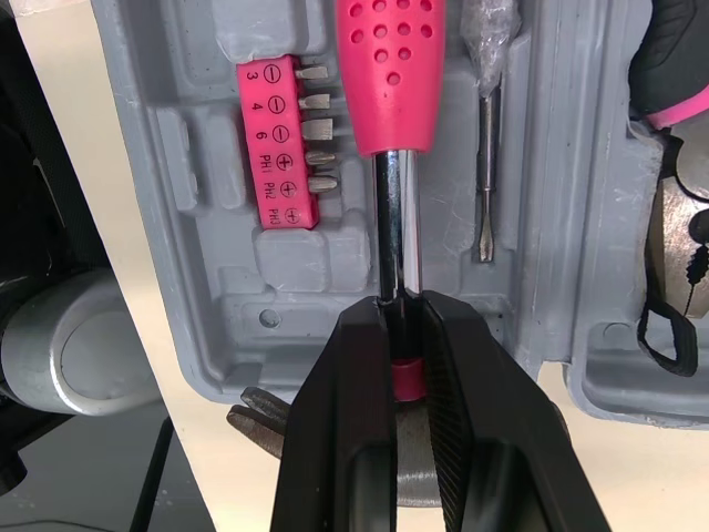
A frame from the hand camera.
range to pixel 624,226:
0.120 m
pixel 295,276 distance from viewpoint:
0.139 m
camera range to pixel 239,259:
0.146 m
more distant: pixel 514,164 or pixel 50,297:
pixel 50,297
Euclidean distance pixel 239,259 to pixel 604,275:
0.112 m
